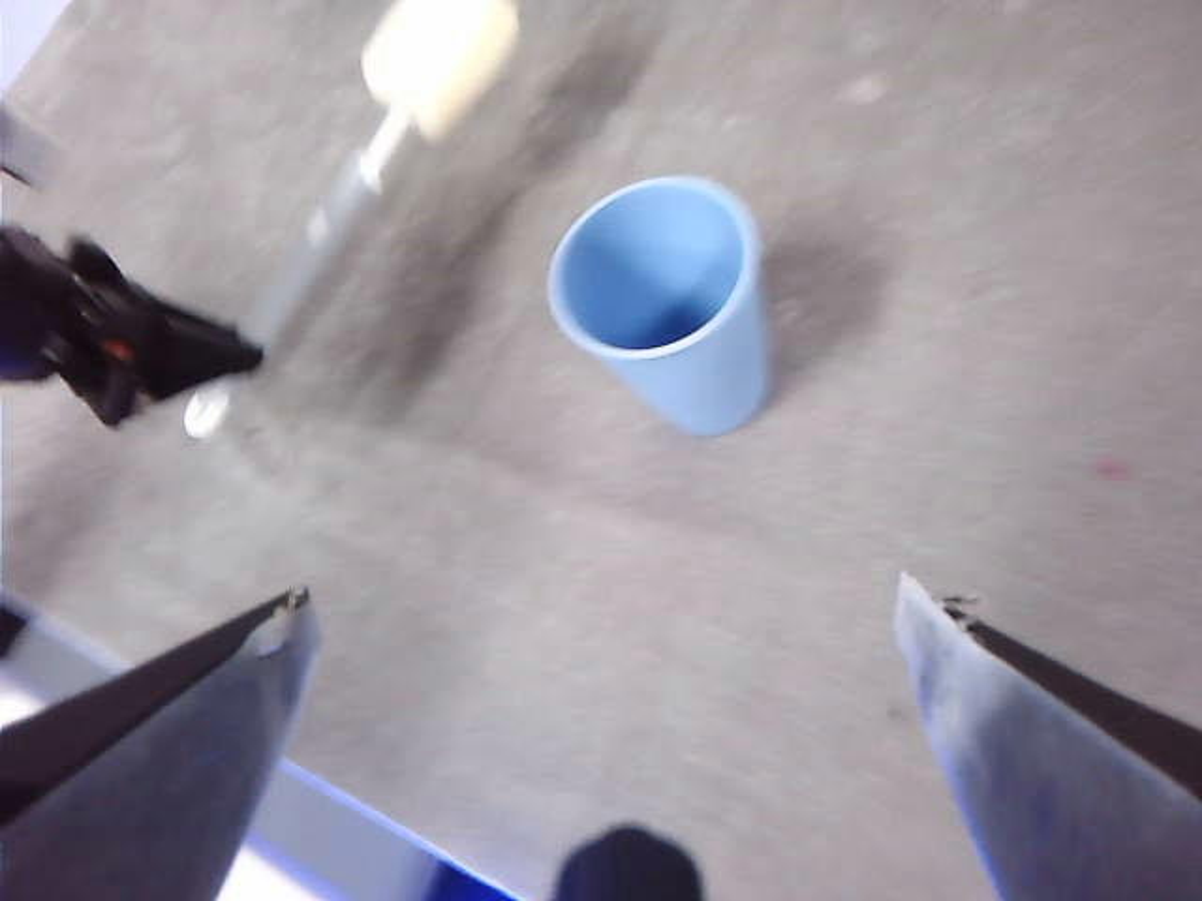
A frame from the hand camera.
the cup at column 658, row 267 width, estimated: 80 mm
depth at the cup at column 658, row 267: 383 mm
